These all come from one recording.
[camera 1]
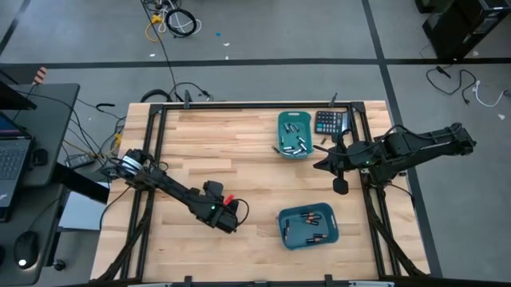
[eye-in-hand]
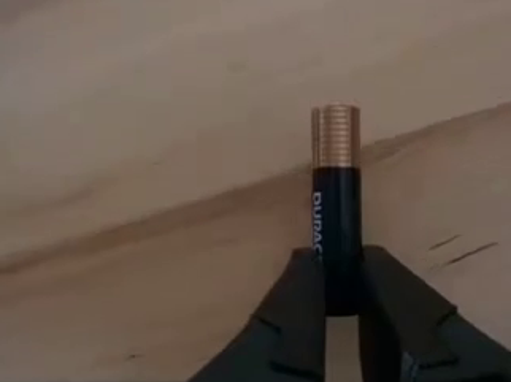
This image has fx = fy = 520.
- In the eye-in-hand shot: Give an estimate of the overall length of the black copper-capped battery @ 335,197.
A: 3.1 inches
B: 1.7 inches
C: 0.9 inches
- B
